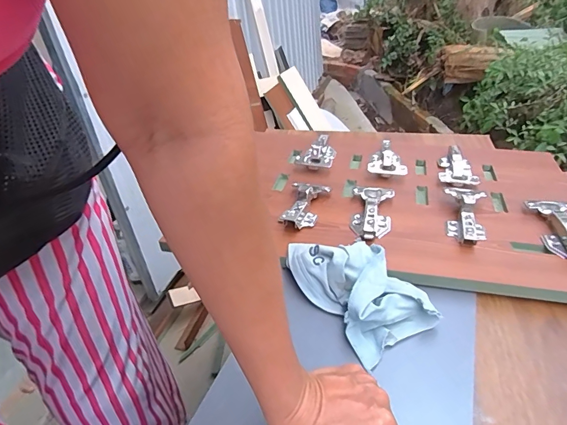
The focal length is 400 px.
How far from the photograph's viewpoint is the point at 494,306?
1.472 ft

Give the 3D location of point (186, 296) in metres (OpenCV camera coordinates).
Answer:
(-0.275, 0.243, 1.174)

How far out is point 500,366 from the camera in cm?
38.5

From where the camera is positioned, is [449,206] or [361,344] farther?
[449,206]

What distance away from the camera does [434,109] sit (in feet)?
8.155

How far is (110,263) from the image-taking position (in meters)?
0.469

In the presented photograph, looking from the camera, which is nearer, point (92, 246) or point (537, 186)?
point (92, 246)

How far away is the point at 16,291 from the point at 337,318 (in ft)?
1.062

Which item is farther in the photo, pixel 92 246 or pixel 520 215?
pixel 520 215

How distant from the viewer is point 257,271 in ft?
0.769

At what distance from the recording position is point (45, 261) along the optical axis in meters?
0.415

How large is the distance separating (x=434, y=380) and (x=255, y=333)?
0.228 metres

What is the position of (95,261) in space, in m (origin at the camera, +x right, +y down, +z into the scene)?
(-0.202, 0.053, 0.449)

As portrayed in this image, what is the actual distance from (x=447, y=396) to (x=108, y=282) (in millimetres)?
378

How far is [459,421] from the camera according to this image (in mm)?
341

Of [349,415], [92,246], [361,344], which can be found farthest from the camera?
[92,246]

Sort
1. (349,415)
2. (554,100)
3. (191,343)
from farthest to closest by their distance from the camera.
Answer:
1. (554,100)
2. (191,343)
3. (349,415)

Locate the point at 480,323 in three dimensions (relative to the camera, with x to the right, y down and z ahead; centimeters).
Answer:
(22.1, 12.4, 42.9)

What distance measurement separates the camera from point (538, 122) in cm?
155.1

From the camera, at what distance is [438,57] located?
2.466 meters

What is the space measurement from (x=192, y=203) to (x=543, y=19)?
9.238ft

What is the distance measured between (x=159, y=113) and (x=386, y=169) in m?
0.501

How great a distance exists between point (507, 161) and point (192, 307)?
0.986 metres
